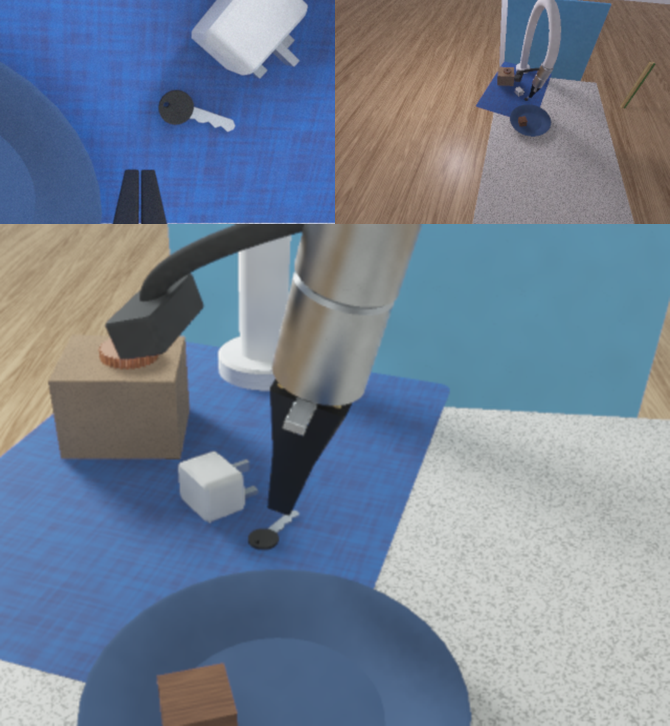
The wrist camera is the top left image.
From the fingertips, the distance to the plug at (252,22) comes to 9 centimeters.
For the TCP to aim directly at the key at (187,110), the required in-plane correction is 3 centimeters to the right and 1 centimeter up.
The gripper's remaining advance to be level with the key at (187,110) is 5 centimeters.
